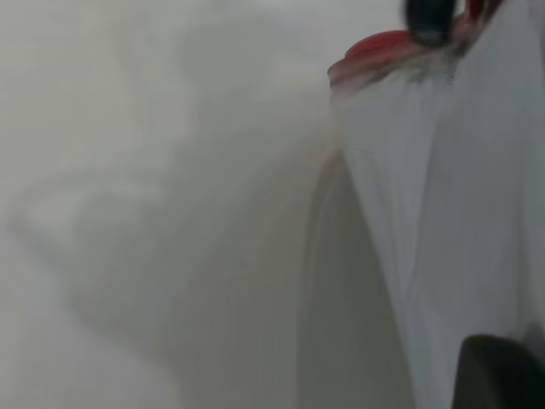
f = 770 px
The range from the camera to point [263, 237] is 334 millimeters.
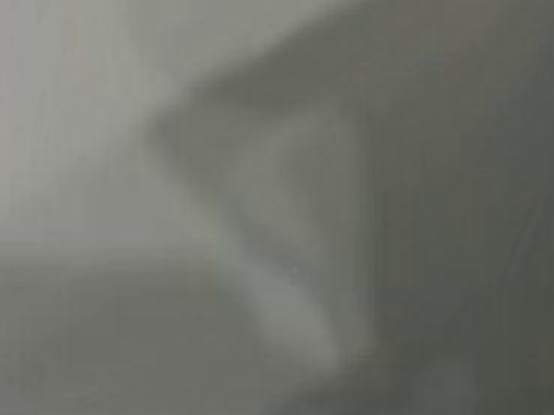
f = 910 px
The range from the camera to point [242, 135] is 144 millimeters.
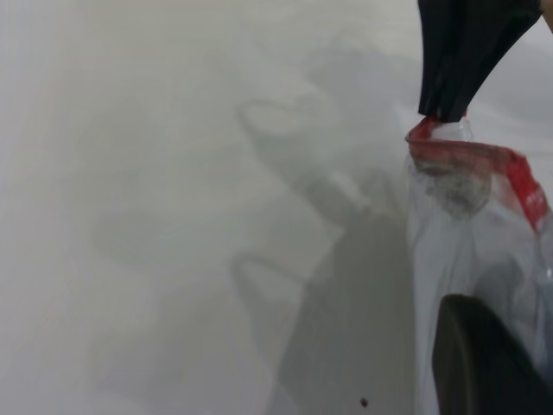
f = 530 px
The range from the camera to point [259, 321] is 306 millimeters.
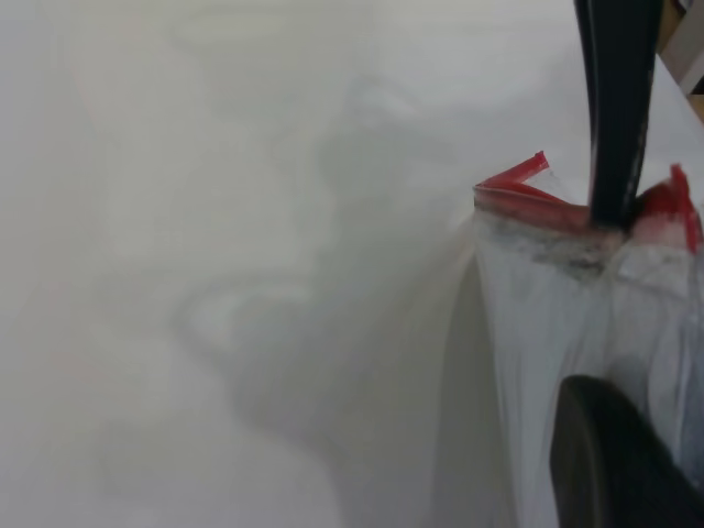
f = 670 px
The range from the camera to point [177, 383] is 292 millimeters.
